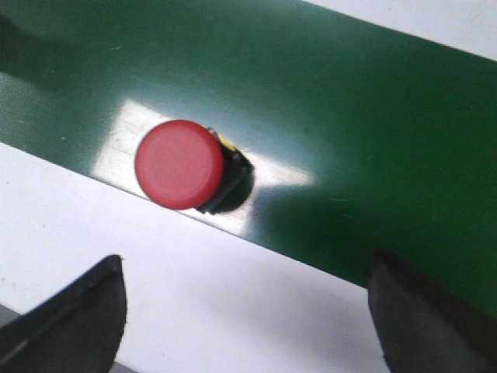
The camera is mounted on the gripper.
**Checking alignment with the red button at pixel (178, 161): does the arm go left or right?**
Left, judging by the image.

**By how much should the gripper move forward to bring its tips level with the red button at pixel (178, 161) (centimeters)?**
The red button at pixel (178, 161): 4 cm.

